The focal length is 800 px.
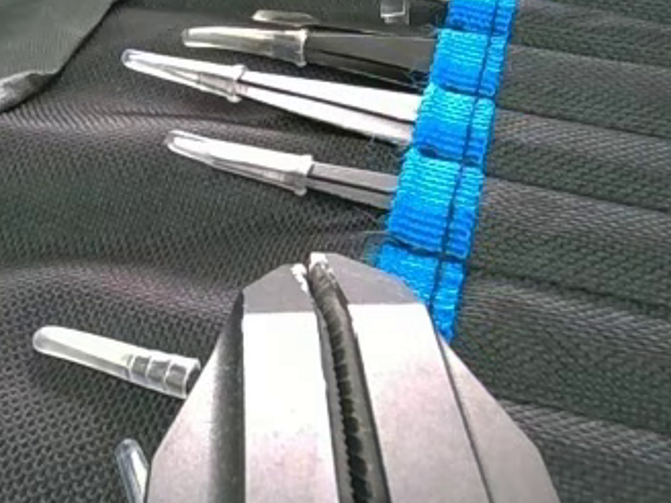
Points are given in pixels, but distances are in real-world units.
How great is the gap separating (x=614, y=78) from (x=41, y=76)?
108 millimetres

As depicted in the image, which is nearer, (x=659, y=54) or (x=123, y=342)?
(x=123, y=342)

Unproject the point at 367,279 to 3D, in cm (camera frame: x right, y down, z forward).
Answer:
(0.3, 0.3, 8.3)

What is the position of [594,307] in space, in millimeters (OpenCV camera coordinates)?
(35, 8, 115)

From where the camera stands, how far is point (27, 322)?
0.377ft

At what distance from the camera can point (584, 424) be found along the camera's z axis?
4.12 inches

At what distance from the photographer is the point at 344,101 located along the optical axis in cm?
14.2

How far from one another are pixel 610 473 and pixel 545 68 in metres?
0.08

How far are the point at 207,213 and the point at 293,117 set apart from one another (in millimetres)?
26

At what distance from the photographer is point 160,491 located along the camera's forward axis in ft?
0.20

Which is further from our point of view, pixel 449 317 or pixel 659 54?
pixel 659 54

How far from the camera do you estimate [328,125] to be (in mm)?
143

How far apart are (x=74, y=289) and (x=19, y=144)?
36 millimetres

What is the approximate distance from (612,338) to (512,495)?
0.05 metres

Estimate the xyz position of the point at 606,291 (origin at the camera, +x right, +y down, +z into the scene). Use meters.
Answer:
(0.037, 0.005, 0.116)

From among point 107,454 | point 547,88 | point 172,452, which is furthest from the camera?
point 547,88

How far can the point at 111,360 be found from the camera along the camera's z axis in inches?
4.31

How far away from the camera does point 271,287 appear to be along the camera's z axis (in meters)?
0.08

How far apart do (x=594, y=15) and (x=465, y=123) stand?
0.04 m

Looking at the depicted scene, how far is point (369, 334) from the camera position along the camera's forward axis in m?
0.07

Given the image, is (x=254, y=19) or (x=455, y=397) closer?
(x=455, y=397)

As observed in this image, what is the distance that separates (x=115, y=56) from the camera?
0.16 meters

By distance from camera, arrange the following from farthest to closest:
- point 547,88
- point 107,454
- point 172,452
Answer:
point 547,88 > point 107,454 > point 172,452
